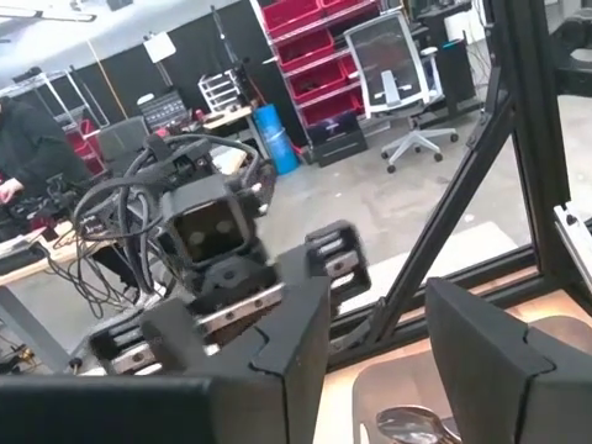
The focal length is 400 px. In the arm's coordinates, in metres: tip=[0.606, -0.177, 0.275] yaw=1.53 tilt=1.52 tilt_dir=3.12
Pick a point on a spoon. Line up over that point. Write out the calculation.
Spoon: at (410, 424)
Going straight down, the gripper lands: below the image
Offset right in the image ~ -0.027 m
Offset up in the image ~ 0.131 m
Image right, in the arm's axes = (cos(yaw), sin(yaw)) = (cos(1.53), sin(1.53)) = (0.041, 0.999)
Image up, in the arm's axes = (-sin(yaw), cos(yaw)) = (-0.999, 0.041)
Move = offset right * image right + offset up * image up = -0.027 * (0.041, 0.999) + 0.131 * (-0.999, 0.041) = (-0.132, -0.022) m
New position = tip + move = (0.606, -0.177) + (-0.132, -0.022) = (0.474, -0.199) m
Distance to move = sqrt((-0.132)**2 + (-0.022)**2) = 0.134 m
Lined up before moving (within 0.02 m)? 0.134 >= 0.02, so no
